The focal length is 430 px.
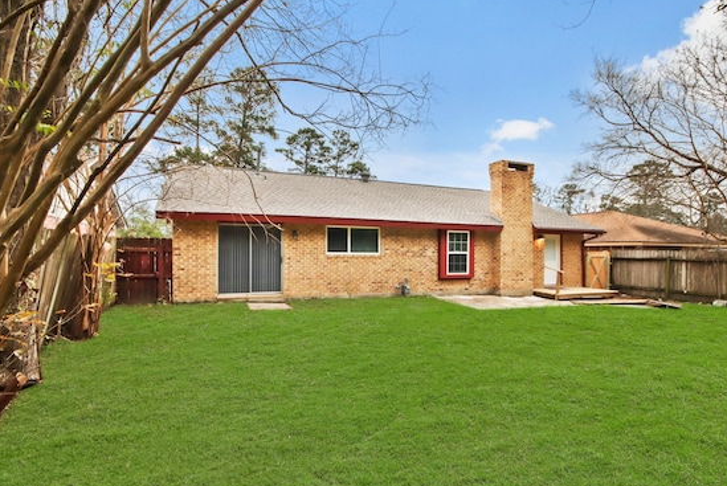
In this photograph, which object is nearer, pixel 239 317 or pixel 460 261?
pixel 239 317

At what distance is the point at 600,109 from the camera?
13.4 metres

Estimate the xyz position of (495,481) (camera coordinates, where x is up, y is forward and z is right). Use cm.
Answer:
(-166, 288, 92)

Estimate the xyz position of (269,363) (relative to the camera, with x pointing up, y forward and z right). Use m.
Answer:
(-1.58, 5.58, -1.22)

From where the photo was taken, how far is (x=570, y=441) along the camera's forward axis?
3.42 m

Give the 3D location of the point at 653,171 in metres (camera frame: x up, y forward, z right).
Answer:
(2.24, 13.15, 9.12)

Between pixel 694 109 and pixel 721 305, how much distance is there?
5.48m

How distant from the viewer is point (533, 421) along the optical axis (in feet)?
12.4

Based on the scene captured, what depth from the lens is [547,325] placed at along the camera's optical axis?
7630mm

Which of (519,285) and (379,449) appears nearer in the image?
(379,449)

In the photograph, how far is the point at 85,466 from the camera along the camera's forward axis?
3133 mm

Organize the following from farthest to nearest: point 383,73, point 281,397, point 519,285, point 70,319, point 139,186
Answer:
point 519,285, point 139,186, point 70,319, point 281,397, point 383,73

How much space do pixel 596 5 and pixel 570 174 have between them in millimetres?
13448

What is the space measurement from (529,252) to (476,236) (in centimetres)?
177

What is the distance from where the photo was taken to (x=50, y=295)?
229 inches

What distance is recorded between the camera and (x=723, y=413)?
3.97 meters

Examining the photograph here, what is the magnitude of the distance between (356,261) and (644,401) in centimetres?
858

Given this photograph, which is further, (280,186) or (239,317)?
(280,186)

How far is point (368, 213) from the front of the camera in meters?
12.5

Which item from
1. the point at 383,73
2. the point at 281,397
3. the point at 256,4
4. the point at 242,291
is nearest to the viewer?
the point at 256,4

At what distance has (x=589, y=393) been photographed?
4.43 meters

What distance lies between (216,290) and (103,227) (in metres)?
4.05

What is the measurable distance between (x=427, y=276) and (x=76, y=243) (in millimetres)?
8915
